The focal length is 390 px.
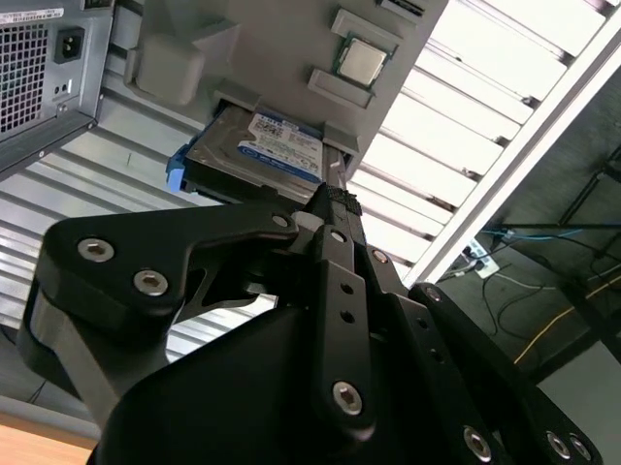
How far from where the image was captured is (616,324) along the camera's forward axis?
1.219 metres

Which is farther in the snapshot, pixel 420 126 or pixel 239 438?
pixel 420 126

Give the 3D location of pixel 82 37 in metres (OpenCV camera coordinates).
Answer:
(-0.178, -0.153, 0.300)

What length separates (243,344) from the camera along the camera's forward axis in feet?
0.239

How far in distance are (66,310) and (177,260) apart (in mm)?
21

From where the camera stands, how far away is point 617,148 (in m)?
1.188

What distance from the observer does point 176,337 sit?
1.691 ft

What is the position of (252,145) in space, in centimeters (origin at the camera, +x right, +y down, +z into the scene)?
(-3.7, -5.7, 25.8)

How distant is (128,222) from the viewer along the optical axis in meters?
0.083

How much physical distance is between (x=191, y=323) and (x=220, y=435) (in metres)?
0.476

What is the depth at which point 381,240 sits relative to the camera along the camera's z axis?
1.387ft

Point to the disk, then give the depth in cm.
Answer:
(266, 150), 26.1 cm

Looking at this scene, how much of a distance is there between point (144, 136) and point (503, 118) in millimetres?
336

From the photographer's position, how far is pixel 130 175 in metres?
0.392

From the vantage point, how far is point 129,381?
6.4 centimetres

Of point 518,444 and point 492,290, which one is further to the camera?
point 492,290

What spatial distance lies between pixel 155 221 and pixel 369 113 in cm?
28.7

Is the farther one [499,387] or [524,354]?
[524,354]
